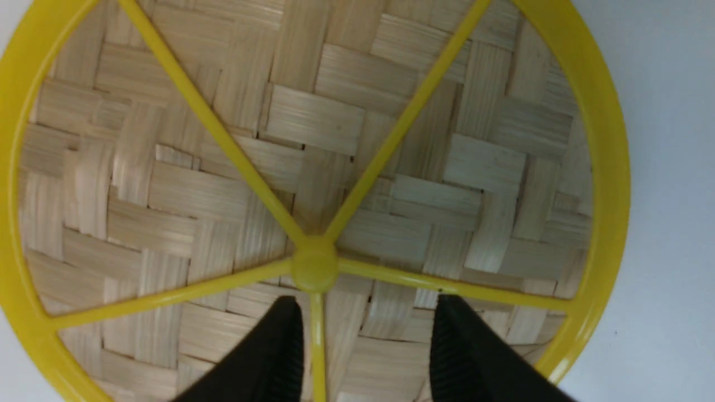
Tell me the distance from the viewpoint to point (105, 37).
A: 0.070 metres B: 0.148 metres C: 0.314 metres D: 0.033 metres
B
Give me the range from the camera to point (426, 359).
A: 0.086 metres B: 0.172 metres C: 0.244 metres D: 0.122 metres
B
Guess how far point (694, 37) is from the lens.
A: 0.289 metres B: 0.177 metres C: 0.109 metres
B
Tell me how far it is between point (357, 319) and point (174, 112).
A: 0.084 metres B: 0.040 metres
A
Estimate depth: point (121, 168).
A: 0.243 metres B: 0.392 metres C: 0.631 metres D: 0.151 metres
D
